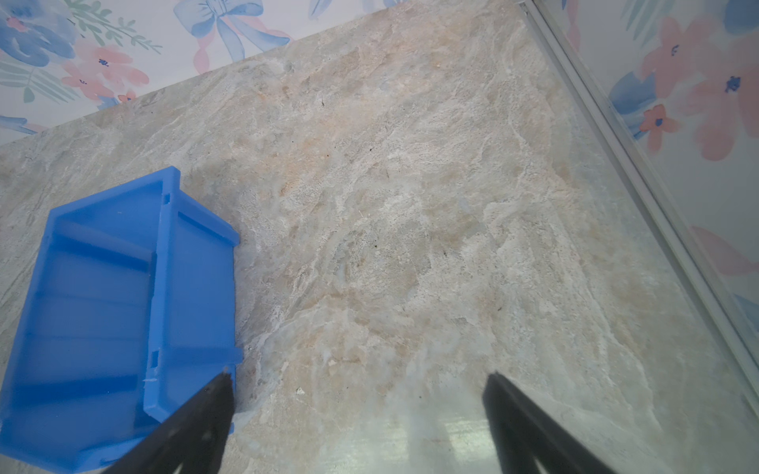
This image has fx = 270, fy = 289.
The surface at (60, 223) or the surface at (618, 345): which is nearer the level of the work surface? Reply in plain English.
The surface at (618, 345) is lower.
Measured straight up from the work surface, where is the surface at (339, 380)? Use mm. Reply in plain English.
It's 0 mm up.
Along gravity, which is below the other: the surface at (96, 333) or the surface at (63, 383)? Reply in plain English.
It's the surface at (96, 333).
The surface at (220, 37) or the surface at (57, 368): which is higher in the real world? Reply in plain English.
The surface at (57, 368) is higher.
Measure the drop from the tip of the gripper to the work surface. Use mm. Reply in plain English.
The drop is 191 mm.
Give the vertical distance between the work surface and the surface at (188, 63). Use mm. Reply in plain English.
It's 16 mm up.
